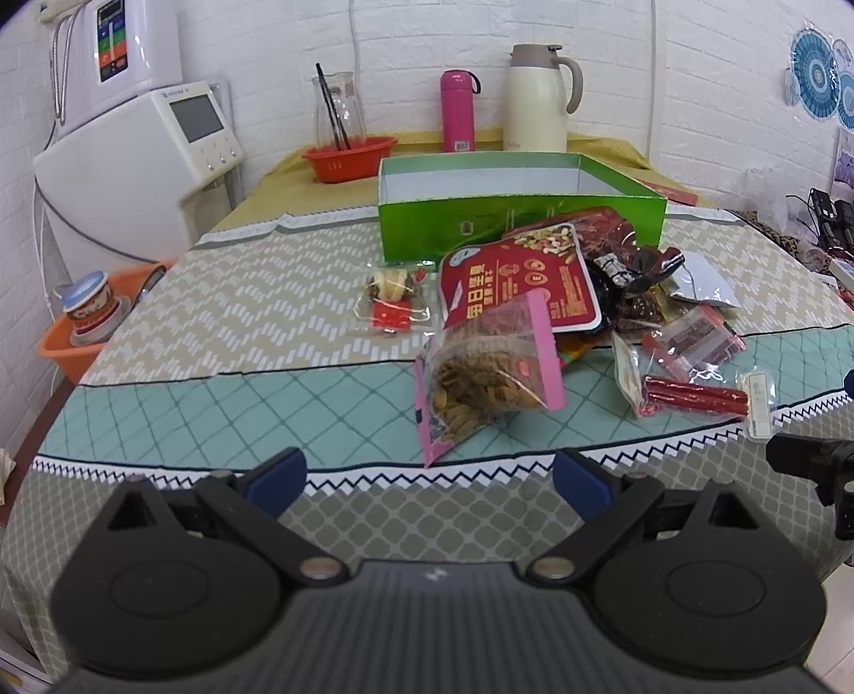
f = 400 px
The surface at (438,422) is 20 mm above the table.
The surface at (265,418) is 0 mm above the table.
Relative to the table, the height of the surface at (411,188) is 23 mm.
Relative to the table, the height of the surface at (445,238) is 32 mm.
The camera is 167 mm above the table.
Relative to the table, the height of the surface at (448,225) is 44 mm.
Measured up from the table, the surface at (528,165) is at 49 mm.
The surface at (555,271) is 43 mm above the table.
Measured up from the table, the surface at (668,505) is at 86 mm.
